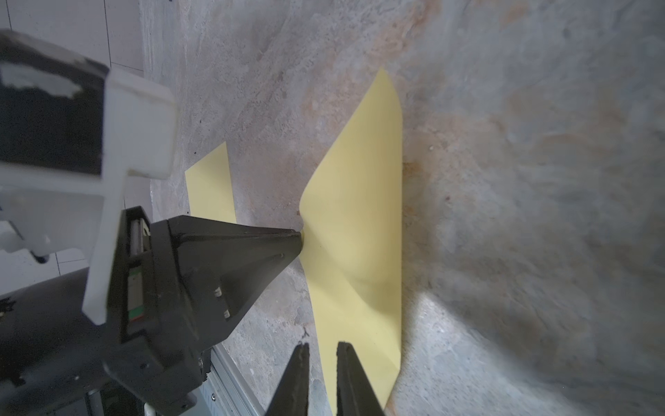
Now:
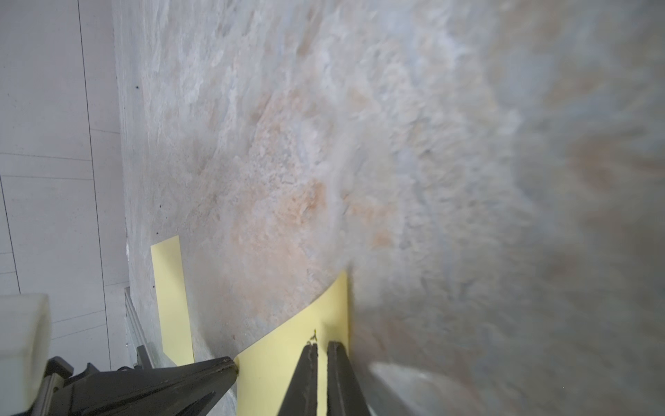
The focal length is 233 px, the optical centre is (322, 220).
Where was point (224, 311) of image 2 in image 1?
[288, 190]
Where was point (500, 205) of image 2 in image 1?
out of view
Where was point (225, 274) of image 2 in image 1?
[291, 151]
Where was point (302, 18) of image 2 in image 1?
out of view
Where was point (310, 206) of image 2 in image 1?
[417, 22]
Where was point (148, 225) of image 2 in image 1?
[182, 149]
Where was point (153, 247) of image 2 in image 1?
[188, 170]
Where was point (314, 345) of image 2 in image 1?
moved
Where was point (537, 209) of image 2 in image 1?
out of view
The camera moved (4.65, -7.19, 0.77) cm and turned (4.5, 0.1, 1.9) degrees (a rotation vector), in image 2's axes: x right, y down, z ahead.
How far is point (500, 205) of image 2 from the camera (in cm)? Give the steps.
In image 1: out of view, so can't triangulate
Estimated depth ≈ 5.9 cm
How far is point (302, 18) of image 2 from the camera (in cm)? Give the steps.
In image 1: out of view, so can't triangulate
Estimated depth ≈ 10.1 cm
